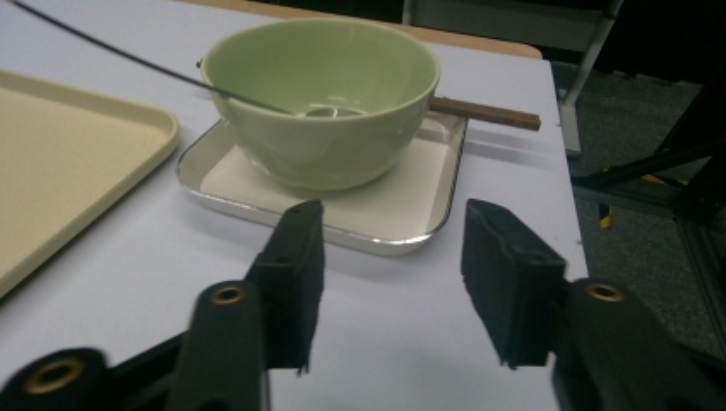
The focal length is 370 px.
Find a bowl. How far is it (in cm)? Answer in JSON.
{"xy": [303, 64], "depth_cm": 24.2}
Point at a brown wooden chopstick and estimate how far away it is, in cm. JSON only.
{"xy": [502, 115], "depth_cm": 24.2}
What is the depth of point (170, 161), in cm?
23.4
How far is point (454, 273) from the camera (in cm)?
18.3
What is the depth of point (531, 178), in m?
0.239
